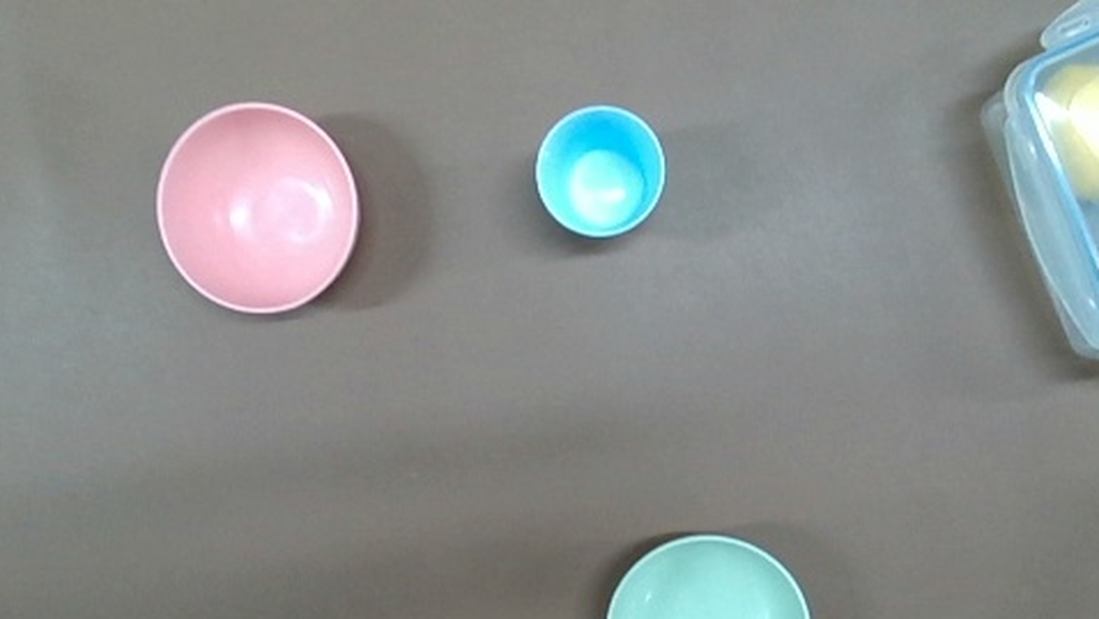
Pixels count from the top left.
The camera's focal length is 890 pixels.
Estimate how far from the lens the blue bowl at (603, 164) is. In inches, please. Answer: 23.5 inches, roughly.
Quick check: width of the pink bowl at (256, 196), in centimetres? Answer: Approximately 13.1 centimetres.
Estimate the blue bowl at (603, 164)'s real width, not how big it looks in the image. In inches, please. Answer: It measures about 3.2 inches.
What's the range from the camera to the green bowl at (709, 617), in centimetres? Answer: Estimated at 62.7 centimetres.
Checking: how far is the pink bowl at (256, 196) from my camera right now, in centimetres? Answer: 61.1 centimetres, roughly.
